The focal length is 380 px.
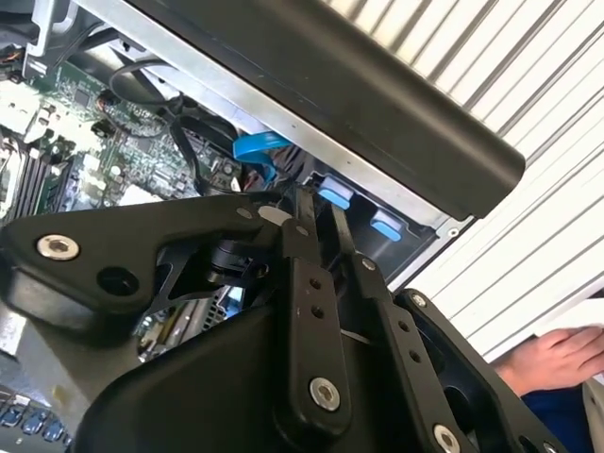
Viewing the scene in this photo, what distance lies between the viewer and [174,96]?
1.014 ft

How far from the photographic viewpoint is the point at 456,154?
0.515 ft

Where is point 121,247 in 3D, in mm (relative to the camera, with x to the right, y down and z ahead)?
(-37, 5, 76)

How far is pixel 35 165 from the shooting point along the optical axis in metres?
0.33

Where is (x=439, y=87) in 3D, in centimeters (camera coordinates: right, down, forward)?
(11.0, -10.9, 29.3)

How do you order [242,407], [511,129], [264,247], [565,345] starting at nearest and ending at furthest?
[242,407], [264,247], [511,129], [565,345]

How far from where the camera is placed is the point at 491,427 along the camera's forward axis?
0.08 m

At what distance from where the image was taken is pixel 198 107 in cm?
30.8

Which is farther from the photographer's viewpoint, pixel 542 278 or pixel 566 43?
pixel 542 278

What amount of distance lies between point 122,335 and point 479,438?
8.2 cm

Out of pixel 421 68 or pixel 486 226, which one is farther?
pixel 486 226

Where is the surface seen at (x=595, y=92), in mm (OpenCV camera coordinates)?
(229, -102, 287)

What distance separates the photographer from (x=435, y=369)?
10.4 cm

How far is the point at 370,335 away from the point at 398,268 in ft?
0.37

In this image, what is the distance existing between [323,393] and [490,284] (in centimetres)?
39.0

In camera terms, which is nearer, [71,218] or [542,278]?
[71,218]

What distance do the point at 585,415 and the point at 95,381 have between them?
100.6cm

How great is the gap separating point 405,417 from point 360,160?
0.11 meters

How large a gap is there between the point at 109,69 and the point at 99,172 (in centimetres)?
9.3

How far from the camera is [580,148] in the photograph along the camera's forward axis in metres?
0.31

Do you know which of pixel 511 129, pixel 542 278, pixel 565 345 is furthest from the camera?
pixel 565 345

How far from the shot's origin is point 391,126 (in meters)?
0.15

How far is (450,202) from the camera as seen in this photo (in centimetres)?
16.7
